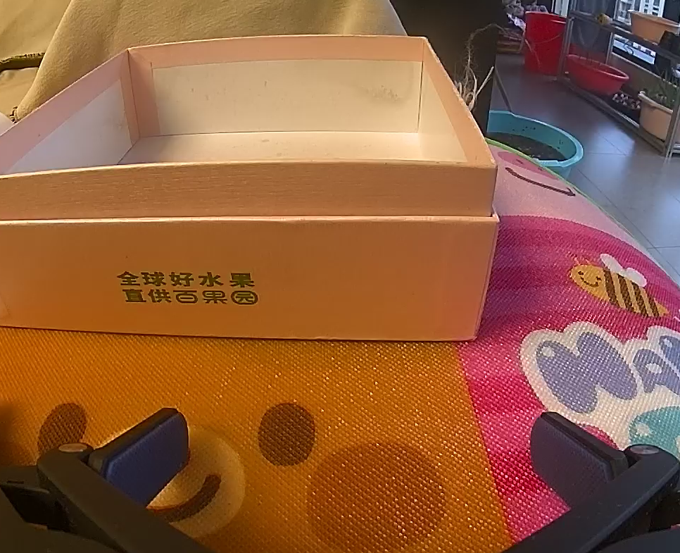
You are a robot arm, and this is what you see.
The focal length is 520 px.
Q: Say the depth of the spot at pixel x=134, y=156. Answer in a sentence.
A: The camera is 31.4 cm from the spot at pixel x=134, y=156.
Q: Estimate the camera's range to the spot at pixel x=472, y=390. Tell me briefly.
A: 16.9 cm, roughly.
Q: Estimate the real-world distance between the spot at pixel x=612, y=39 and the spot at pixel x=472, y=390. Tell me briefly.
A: About 302.6 cm, straight-line.
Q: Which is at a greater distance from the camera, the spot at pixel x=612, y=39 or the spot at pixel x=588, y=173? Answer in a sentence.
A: The spot at pixel x=612, y=39 sits farther back.
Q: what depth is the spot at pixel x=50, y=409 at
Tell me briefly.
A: About 15.9 cm.
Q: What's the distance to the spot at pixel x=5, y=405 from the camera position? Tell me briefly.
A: Looks like 15.8 cm.
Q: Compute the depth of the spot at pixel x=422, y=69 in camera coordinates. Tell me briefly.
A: Depth: 31.5 cm.
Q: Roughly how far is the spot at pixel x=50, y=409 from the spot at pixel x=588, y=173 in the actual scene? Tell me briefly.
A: Estimated: 181.2 cm.
